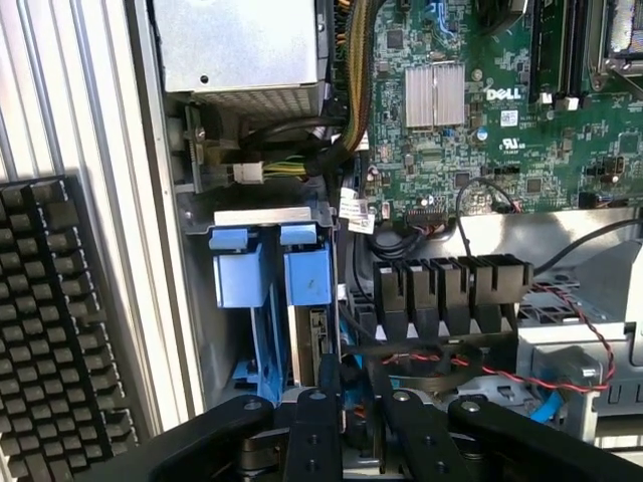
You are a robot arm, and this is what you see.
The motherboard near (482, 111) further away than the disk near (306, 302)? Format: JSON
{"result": true}
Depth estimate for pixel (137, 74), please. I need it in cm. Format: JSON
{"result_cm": 15.6}
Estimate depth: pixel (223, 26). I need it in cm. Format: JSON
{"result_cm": 15.6}
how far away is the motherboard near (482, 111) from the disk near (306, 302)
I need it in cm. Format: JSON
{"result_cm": 21.8}
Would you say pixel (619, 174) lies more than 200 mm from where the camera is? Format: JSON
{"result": true}
